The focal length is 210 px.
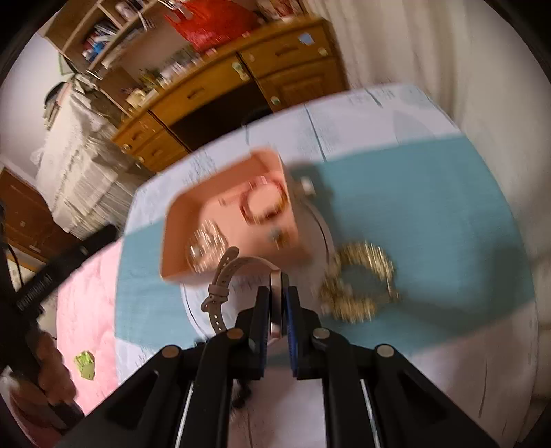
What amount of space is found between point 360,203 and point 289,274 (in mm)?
106

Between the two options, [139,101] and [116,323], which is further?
[139,101]

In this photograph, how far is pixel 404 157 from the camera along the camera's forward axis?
0.205 m

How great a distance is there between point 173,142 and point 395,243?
1.122m

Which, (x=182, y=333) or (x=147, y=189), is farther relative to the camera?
(x=147, y=189)

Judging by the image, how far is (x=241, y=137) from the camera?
339 mm

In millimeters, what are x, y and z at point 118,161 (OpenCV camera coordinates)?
(-959, -461, 954)

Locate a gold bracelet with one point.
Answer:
(358, 286)

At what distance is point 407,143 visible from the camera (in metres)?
0.210

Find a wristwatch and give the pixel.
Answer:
(275, 303)

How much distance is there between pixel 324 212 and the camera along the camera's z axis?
223 millimetres

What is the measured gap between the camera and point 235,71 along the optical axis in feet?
2.070

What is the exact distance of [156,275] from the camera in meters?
0.299

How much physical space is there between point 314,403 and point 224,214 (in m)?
0.251

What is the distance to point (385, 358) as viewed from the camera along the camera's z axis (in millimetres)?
55

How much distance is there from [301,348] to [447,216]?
202mm

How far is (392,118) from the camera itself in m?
0.231

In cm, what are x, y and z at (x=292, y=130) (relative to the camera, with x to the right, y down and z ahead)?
(2.5, -16.3, 29.4)

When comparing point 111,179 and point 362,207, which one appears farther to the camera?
point 111,179
